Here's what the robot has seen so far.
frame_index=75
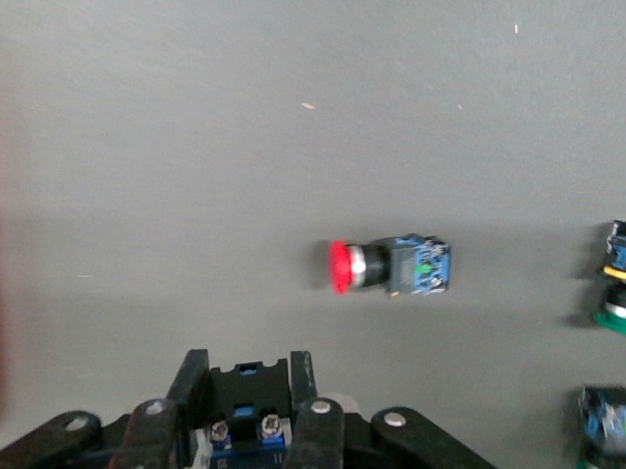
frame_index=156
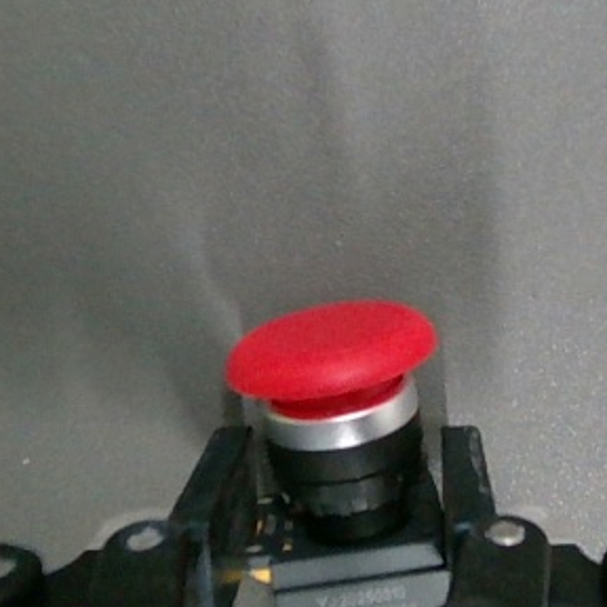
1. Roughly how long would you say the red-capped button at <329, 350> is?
about 1.5 in
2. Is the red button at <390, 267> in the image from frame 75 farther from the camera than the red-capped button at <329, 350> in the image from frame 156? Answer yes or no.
yes
